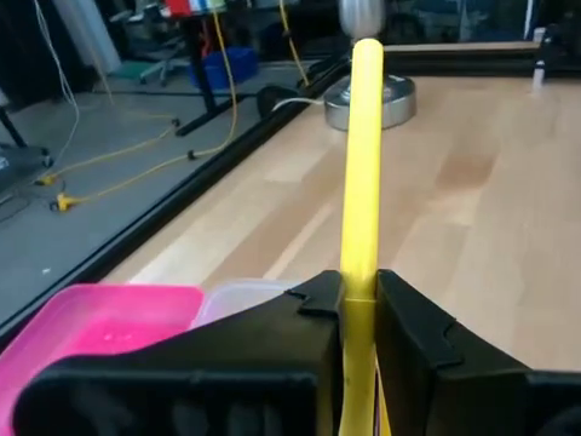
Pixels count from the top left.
**Question:** between point 56,185 and point 88,93 which is further from camera
**Answer:** Point 88,93

**Question:** Kindly provide the distance between point 56,185 and point 19,39. [meters] Roughly is fine.
**Answer:** ~2.3 m

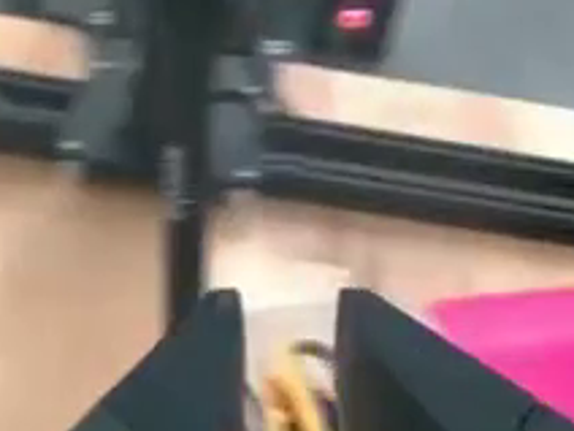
**Question:** between point 402,399 and point 421,275 which is further from camera
**Answer:** Point 421,275

**Question:** Kindly provide the distance between point 467,55 and point 402,399. [meters] Roughly is fine.
**Answer:** ~2.9 m

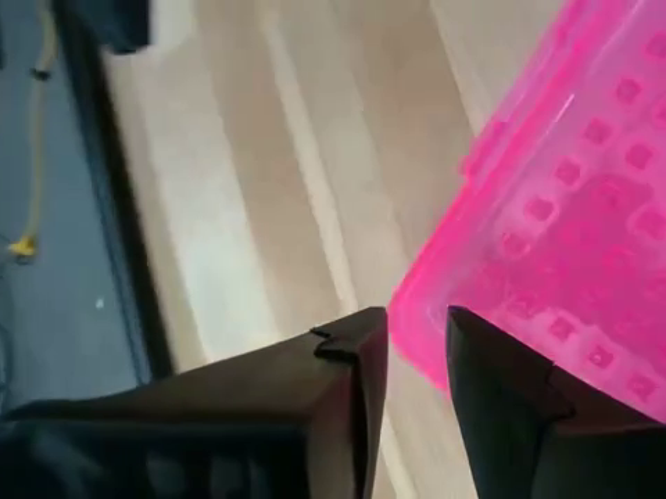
**Question:** between point 257,361 and point 276,125 which is further from camera
**Answer:** Point 276,125

**Question:** Kindly provide the distance between point 132,262 and point 260,379. [meters] Roughly is fine.
**Answer:** ~0.3 m

